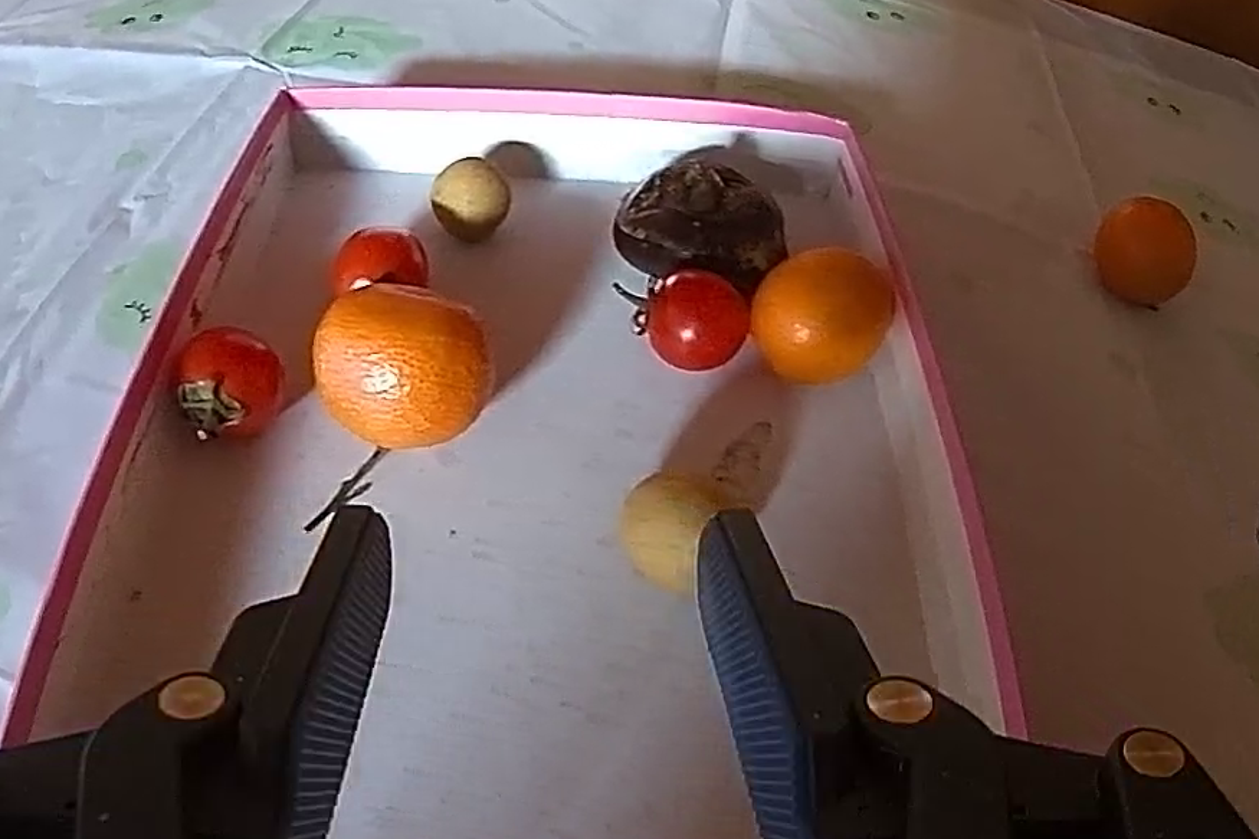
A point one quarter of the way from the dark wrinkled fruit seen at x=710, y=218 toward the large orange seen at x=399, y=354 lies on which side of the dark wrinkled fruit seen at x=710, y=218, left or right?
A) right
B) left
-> B) left
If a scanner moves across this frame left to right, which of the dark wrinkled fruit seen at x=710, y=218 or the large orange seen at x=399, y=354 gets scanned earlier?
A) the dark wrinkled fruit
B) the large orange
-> B) the large orange
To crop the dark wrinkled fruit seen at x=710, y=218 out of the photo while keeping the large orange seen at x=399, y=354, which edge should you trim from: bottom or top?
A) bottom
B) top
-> B) top
